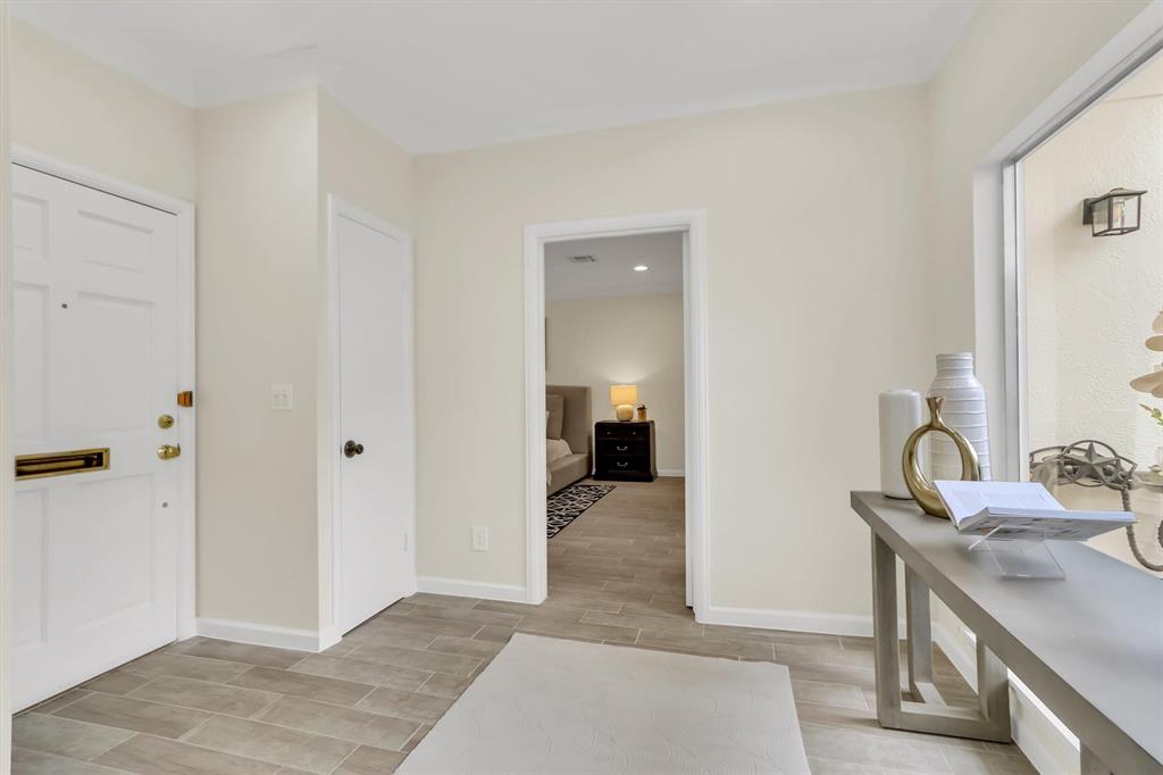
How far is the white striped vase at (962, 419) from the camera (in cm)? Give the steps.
Endpoints: (955, 352), (959, 479)
True size ≈ 37.6 cm
Size in the image = √((959 − 955)² + (479 − 352)²) = 127 px
Focal length ≈ 560 px
Depth = focal length × true size ÷ size in the image = 560 × 37.6 ÷ 127 = 165.8 cm
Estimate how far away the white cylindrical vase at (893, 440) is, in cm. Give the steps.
Endpoints: (900, 389), (900, 499)
True size ≈ 35.8 cm
Size in the image = 499 − 389 = 110 px
Depth = focal length × true size ÷ size in the image = 560 × 35.8 ÷ 110 = 182.3 cm
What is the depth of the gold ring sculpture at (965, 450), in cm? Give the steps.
Endpoints: (941, 397), (941, 519)
True size ≈ 35.0 cm
Size in the image = 519 − 397 = 122 px
Depth = focal length × true size ÷ size in the image = 560 × 35.0 ÷ 122 = 160.7 cm
